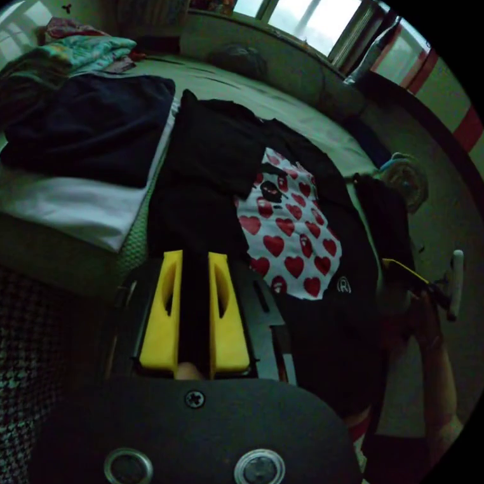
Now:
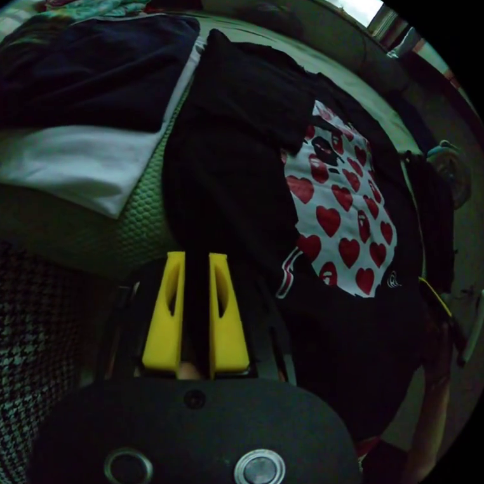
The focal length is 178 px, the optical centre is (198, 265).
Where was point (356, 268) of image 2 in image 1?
[303, 278]
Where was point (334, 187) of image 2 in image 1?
[278, 220]
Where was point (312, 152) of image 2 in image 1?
[259, 195]
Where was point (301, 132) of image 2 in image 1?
[250, 180]
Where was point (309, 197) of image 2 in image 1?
[257, 230]
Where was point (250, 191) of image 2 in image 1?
[211, 230]
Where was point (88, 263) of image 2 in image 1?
[90, 289]
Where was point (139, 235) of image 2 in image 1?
[133, 264]
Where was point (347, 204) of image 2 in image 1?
[289, 231]
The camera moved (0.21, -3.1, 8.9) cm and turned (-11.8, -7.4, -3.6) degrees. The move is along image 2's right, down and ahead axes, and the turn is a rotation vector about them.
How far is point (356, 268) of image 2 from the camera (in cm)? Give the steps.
Same point in image 1: (303, 278)
Lens distortion: too large to triangulate
Depth ≈ 24.4 cm
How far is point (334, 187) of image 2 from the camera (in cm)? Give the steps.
Same point in image 1: (278, 220)
Lens distortion: too large to triangulate
Depth ≈ 24.9 cm
